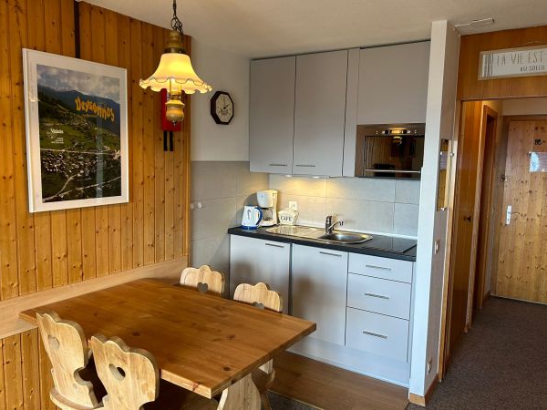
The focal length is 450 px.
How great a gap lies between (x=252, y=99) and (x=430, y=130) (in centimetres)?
163

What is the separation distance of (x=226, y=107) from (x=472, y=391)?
2.72 m

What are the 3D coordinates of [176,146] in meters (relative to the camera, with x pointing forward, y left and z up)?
(3.08, 0.67, 0.40)

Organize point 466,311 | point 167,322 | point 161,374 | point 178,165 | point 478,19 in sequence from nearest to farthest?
1. point 161,374
2. point 167,322
3. point 478,19
4. point 178,165
5. point 466,311

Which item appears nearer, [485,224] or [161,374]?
[161,374]

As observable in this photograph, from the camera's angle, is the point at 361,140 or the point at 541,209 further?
the point at 541,209

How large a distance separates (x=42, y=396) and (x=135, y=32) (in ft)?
7.02

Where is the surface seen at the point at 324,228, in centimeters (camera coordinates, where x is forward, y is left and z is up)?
(396, -44, -20)

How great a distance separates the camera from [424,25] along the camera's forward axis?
2.73 metres

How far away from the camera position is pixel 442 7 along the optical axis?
2.40m

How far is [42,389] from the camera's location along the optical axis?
241 cm

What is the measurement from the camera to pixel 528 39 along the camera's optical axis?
8.72ft

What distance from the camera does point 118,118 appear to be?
2.64 m

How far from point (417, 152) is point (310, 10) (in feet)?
4.13

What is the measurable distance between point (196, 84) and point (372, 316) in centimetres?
211

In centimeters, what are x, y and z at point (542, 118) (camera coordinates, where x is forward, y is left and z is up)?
(470, -280, 89)

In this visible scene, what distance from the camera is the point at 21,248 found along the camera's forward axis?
2.25 meters

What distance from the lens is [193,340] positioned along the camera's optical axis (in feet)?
6.41

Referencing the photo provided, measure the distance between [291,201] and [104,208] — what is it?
187cm

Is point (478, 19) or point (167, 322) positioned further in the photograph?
point (478, 19)

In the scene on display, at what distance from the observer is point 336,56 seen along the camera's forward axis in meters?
3.39

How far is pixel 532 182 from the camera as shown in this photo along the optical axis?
481 cm

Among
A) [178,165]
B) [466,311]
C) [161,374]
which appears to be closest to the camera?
[161,374]
